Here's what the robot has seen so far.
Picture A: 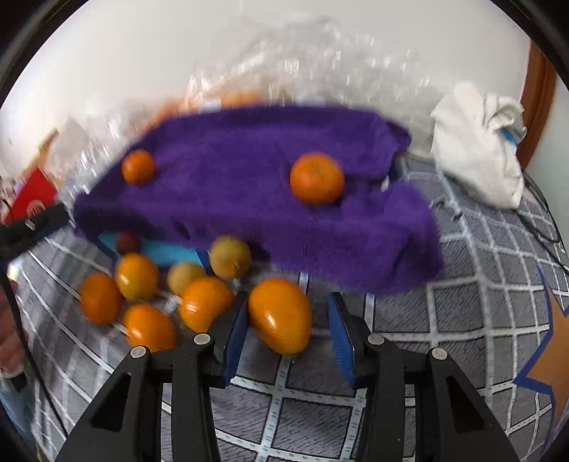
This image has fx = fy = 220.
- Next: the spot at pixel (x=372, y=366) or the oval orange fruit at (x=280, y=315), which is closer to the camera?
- the spot at pixel (x=372, y=366)
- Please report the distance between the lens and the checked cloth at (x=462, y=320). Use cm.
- 10.1 cm
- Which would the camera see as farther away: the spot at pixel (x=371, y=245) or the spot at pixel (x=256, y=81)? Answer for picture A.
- the spot at pixel (x=256, y=81)
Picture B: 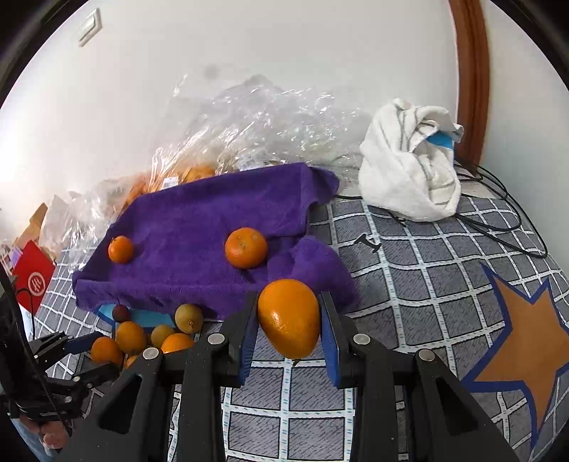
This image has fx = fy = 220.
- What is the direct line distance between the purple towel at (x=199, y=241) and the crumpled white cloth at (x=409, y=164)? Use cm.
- 26.1 cm
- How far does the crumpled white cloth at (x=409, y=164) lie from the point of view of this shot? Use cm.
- 19.4 cm
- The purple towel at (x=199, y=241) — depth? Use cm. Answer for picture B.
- 26.2 cm
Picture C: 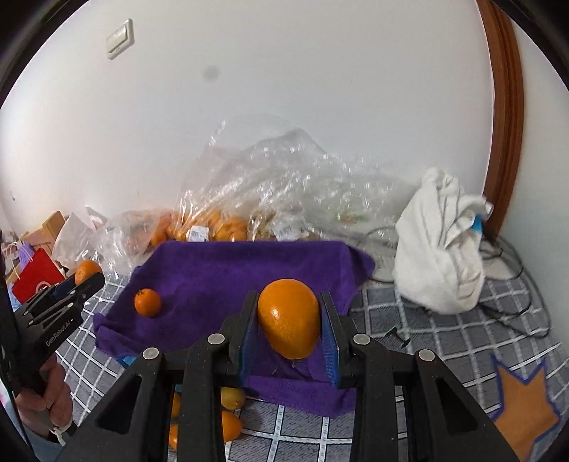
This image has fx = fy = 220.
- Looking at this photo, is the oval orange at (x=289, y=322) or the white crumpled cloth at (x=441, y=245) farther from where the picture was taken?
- the white crumpled cloth
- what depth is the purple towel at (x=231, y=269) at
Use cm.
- 33.9 cm
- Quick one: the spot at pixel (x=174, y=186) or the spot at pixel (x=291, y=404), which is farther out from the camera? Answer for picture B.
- the spot at pixel (x=174, y=186)
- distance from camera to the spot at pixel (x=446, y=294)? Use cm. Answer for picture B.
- 15.0 cm
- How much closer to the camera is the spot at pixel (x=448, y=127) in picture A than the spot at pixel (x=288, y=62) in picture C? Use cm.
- 10.7 cm
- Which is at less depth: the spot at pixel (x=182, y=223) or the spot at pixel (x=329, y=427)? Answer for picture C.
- the spot at pixel (x=329, y=427)
